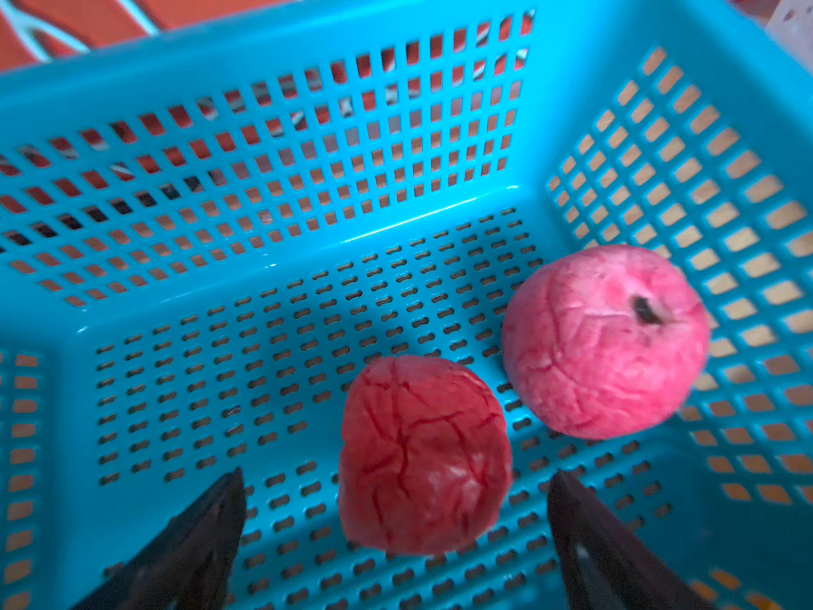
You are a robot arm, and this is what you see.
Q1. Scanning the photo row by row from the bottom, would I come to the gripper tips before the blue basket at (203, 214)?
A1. yes

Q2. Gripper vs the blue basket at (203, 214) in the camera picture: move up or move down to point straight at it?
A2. up

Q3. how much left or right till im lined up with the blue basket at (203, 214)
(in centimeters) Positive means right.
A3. -9.3

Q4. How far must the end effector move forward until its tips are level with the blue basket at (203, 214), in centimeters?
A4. 10.1

